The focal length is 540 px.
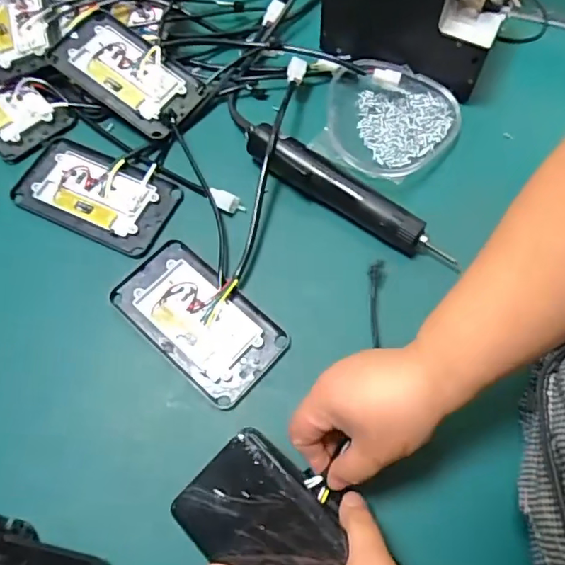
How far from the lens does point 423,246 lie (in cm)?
51.2

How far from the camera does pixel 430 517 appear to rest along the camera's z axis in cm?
43.6

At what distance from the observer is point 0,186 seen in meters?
0.556

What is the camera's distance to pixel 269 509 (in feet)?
1.234

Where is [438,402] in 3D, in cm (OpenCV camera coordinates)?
(9.7, 7.5, 33.3)

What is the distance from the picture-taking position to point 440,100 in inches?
22.61

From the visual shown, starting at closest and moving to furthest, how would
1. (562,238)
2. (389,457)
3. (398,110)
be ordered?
1. (562,238)
2. (389,457)
3. (398,110)

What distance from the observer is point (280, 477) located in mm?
379

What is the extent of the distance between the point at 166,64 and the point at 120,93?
0.064 meters

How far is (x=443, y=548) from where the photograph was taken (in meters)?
0.425

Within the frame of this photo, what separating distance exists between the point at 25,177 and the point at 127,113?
0.405 ft

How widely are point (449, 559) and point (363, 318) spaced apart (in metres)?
0.206

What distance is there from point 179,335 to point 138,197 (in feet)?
0.512

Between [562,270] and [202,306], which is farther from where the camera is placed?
[202,306]

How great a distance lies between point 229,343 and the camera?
482 mm

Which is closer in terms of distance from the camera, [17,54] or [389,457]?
[389,457]

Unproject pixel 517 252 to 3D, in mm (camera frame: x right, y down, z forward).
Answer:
(139, -18, 311)

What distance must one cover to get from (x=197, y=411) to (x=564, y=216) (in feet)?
1.052

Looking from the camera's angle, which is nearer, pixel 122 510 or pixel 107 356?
pixel 122 510

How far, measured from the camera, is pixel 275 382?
475mm

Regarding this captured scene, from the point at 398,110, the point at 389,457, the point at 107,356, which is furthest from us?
the point at 398,110

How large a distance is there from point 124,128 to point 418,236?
328 millimetres

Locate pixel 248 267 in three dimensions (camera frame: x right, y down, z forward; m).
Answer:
(-0.031, -0.015, 0.506)
